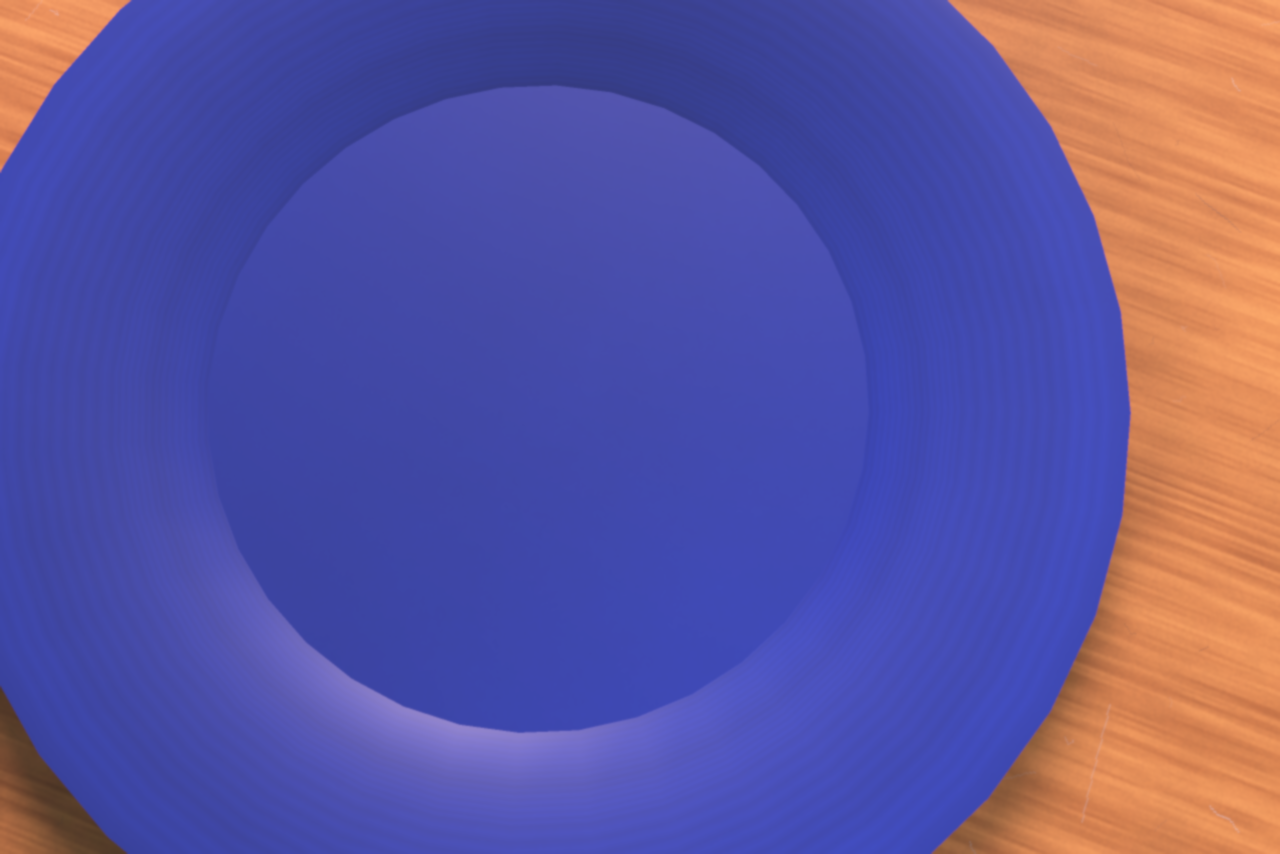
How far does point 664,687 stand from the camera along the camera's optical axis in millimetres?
319

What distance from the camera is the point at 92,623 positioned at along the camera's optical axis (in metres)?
0.314

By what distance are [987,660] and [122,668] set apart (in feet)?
0.516

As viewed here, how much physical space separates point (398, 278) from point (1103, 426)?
0.449 feet

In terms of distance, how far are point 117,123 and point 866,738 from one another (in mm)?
184

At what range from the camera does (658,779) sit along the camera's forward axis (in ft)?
1.022

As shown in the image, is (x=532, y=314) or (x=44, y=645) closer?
(x=44, y=645)

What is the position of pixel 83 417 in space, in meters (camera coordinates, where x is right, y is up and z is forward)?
(-0.104, 0.002, 0.322)

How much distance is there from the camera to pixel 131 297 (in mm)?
327

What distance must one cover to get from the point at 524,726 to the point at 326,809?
39 millimetres

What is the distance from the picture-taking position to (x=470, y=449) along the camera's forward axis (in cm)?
32.7

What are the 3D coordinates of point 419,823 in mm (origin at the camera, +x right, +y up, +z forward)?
(-40, -71, 308)

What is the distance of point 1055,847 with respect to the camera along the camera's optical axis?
31.7 centimetres

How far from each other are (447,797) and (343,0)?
15.5 centimetres

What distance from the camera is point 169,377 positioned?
0.327 metres

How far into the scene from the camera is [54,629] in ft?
1.025

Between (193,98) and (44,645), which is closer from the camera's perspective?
(44,645)

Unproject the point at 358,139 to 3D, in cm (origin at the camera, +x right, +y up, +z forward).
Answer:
(-5.6, 5.7, 33.9)

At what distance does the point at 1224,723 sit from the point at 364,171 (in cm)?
19.6

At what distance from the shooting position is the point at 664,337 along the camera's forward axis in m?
0.331
